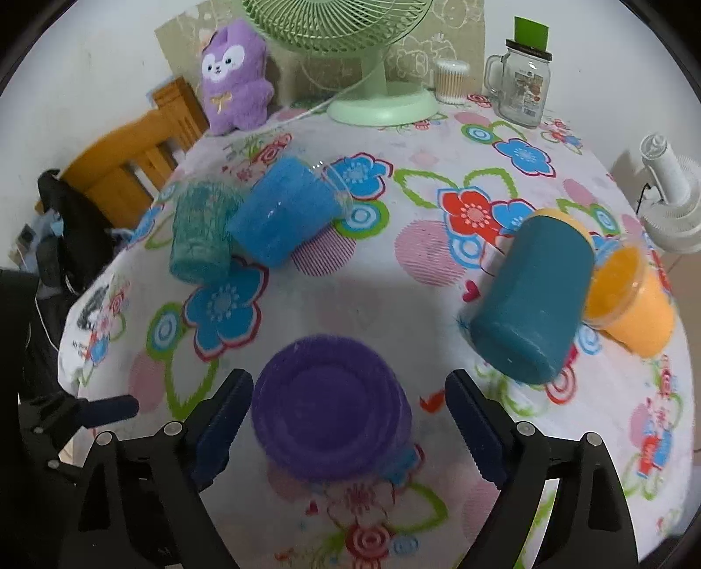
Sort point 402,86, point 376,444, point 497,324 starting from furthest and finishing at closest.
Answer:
point 402,86 → point 497,324 → point 376,444

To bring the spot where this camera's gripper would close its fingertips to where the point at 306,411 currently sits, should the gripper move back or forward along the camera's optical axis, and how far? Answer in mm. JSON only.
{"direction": "back", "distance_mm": 46}

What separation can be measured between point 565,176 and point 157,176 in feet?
2.731

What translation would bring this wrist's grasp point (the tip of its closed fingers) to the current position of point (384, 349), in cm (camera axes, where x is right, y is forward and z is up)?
(2.2, 4.2, 0.4)

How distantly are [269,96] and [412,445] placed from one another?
0.503m

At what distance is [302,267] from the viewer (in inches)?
8.33

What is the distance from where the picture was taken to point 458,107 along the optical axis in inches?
12.83

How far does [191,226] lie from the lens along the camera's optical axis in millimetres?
179

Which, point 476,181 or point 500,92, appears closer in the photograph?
point 476,181

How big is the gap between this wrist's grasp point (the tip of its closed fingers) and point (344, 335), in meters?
0.052

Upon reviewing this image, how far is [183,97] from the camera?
1.108 feet

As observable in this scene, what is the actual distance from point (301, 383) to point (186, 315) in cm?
17.6

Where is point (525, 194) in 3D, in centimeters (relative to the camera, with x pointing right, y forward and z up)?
(18.2, 21.9, 10.8)

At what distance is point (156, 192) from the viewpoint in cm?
58.7

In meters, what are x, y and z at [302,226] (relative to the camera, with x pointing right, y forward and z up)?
(-0.033, 0.187, 0.052)

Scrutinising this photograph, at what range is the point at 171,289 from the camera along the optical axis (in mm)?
227

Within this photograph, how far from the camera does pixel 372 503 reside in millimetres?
126

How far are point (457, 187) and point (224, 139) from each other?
393 mm

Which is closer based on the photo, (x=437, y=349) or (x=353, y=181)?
(x=437, y=349)

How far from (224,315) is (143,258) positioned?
0.176m

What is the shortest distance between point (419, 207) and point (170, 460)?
0.241m

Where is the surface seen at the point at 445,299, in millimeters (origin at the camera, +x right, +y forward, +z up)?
(68, 181, 0)

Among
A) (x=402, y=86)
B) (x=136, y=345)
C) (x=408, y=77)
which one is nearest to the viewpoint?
(x=136, y=345)

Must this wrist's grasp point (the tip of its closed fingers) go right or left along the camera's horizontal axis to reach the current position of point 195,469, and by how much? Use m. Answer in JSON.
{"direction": "left", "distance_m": 0.047}

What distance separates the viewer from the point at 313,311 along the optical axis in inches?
7.56

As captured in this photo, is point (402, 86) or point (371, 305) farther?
point (402, 86)

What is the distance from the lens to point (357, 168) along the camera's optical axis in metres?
0.264
